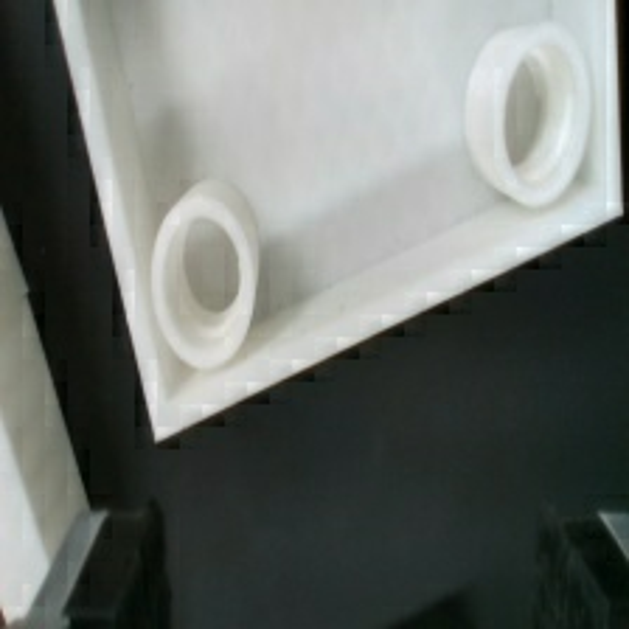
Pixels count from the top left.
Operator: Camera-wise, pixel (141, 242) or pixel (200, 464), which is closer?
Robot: Pixel (141, 242)
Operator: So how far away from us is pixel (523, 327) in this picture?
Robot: 19cm
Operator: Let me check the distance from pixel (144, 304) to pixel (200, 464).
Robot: 5cm
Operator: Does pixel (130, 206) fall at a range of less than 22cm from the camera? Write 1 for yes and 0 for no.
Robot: 1
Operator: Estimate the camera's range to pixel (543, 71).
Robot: 15cm
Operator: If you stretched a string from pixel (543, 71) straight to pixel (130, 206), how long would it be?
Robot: 14cm
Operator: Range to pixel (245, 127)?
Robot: 16cm
